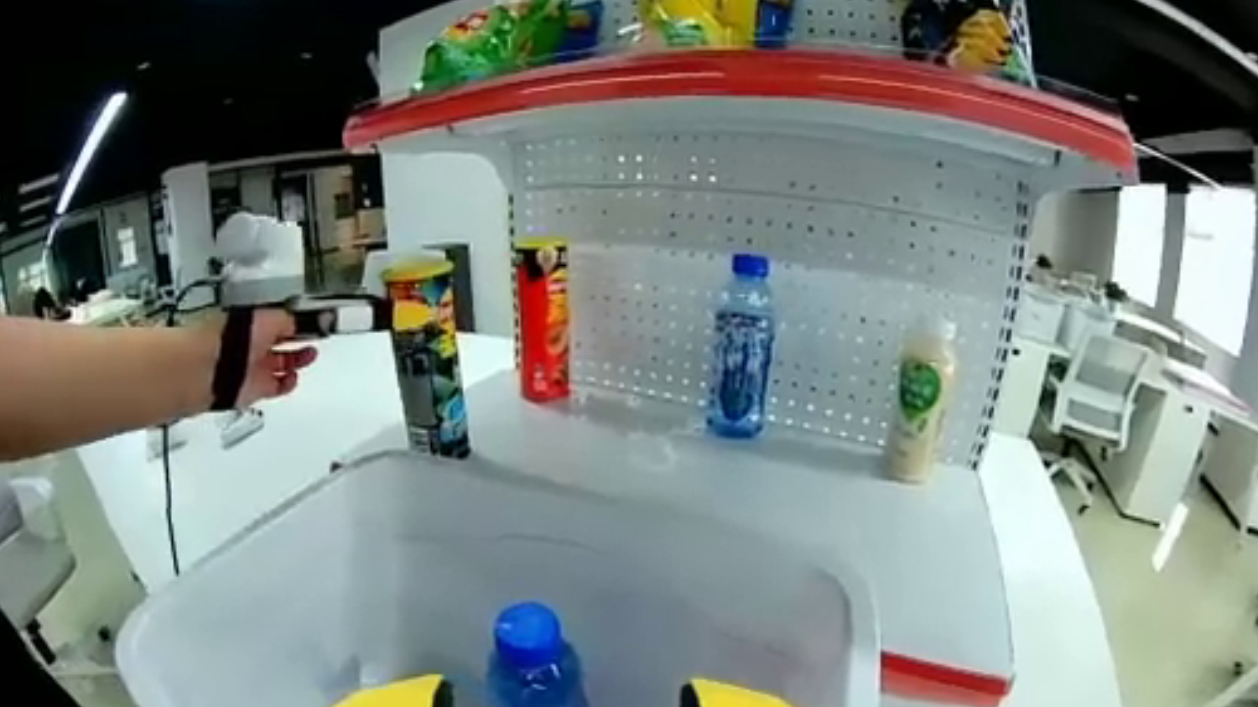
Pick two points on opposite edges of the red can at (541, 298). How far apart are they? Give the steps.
Real span ~ 20.5 cm
Endpoints: (539, 242), (547, 400)
Apparent span = sqrt((547 - 539)**2 + (400 - 242)**2) = 158 px
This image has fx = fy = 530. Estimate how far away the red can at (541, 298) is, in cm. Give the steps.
Depth = focal length * real span / apparent span = 530 * 20.5 / 158 = 68.8 cm
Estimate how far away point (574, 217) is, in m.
0.697
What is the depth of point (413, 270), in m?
0.462
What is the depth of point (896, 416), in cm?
48.6
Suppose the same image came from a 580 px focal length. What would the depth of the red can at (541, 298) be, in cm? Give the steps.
Depth = focal length * real span / apparent span = 580 * 20.5 / 158 = 75.3 cm
